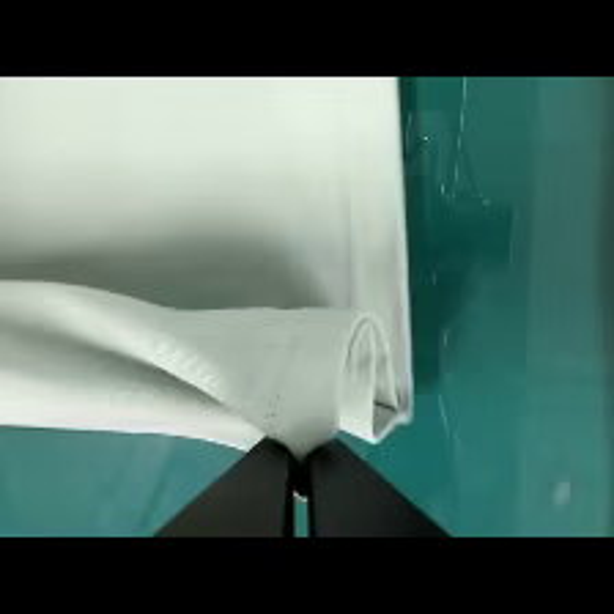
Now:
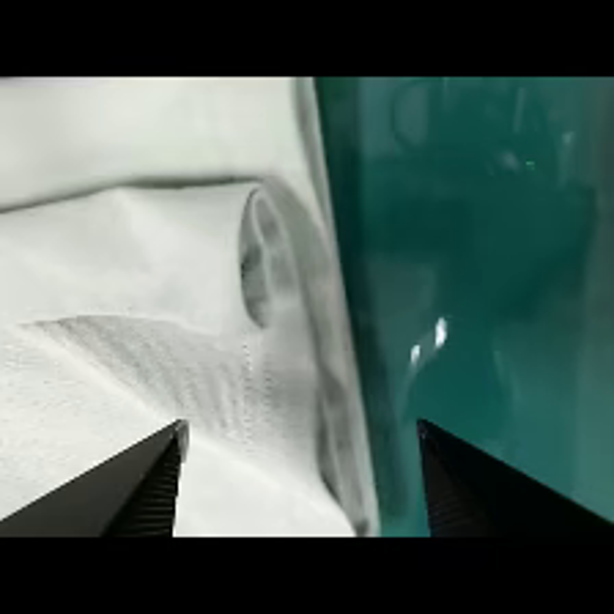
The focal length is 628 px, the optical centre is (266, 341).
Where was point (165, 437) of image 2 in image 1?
on the gripper
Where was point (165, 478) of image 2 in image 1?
on the gripper
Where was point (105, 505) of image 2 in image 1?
on the gripper
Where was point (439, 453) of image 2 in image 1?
on the gripper
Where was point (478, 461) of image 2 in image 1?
on the gripper
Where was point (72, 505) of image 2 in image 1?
on the gripper
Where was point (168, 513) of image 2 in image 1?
on the gripper
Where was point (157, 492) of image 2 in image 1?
on the gripper
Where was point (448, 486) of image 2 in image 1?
on the gripper
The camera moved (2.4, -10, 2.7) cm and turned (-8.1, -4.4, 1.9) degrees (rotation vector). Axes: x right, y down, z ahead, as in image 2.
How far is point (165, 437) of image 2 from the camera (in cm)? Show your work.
Same point in image 1: it moves with the camera, so can't triangulate
Depth by eye ≈ 15.4 cm
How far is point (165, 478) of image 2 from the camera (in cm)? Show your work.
Same point in image 1: it moves with the camera, so can't triangulate
Depth by eye ≈ 14.9 cm
